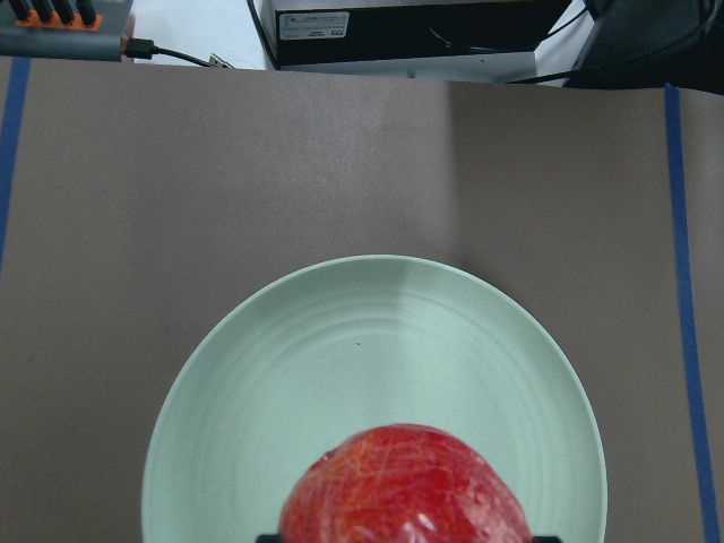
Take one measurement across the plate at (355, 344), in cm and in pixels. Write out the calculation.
True size ≈ 21.7 cm
Opposite edges: (165, 399), (586, 398)
Apparent size = √((586 − 165)² + (399 − 398)²) = 421 px
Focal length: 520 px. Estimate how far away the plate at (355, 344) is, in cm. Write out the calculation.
Distance from the camera = focal length × true size ÷ apparent size = 520 × 21.7 ÷ 421 = 26.8 cm
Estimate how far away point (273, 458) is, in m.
0.28
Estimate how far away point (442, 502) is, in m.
0.19
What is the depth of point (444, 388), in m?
0.29
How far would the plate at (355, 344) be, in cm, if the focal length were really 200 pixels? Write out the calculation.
Distance from the camera = focal length × true size ÷ apparent size = 200 × 21.7 ÷ 421 = 10.3 cm
